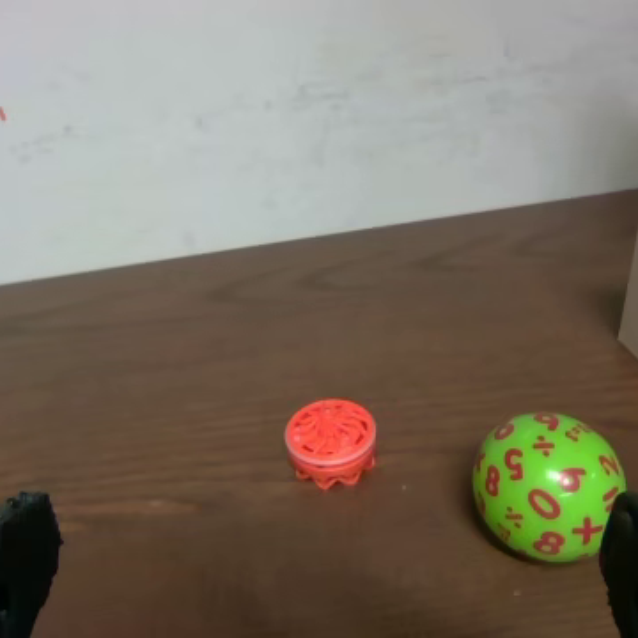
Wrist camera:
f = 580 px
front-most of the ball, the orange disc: the ball
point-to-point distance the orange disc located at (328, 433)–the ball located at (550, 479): 12.5 cm
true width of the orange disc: 4.9 cm
